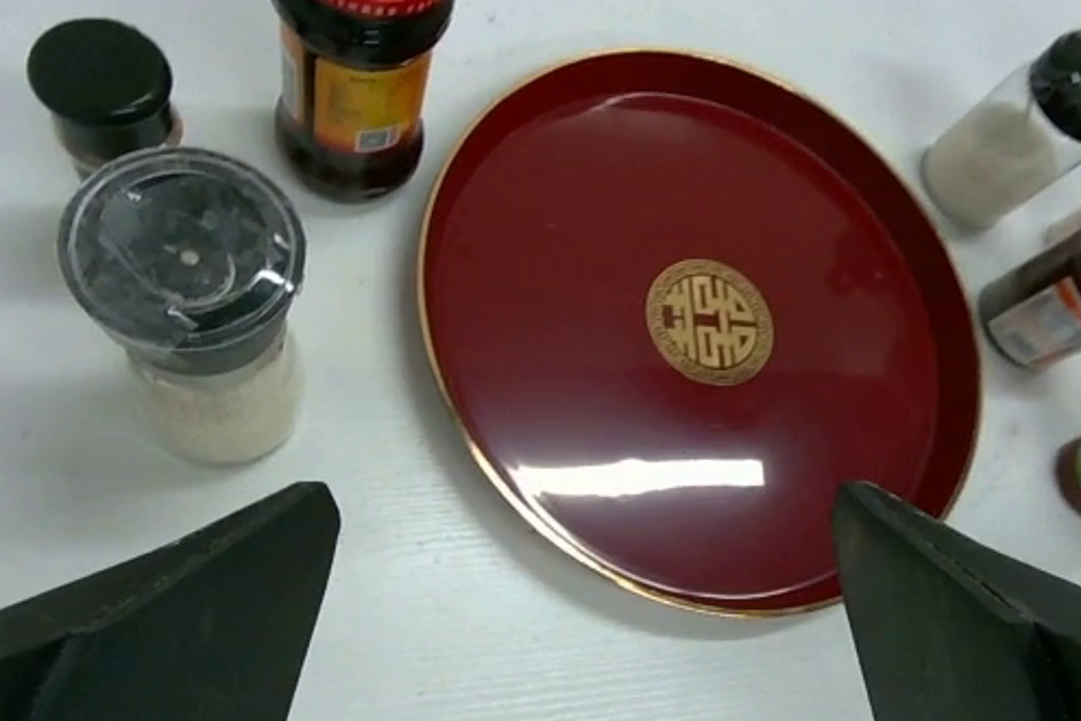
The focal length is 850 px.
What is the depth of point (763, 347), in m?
0.441
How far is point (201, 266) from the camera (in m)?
0.232
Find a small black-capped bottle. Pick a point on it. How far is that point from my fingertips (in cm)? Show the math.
Where the fingertips would meet: at (580, 503), depth ~ 14.9 cm
Small black-capped bottle: at (103, 79), depth ~ 26.8 cm
Forward = object depth - fingertip depth = 26.8 - 14.9 = 11.9 cm
Right of the fingertips ~ -15.6 cm
Down from the fingertips ~ -12.1 cm
Total distance = sqrt(forward**2 + right**2 + down**2) = sqrt(11.9**2 + (-15.6)**2 + (-12.1)**2) = 23.1 cm
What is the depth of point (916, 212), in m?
0.482
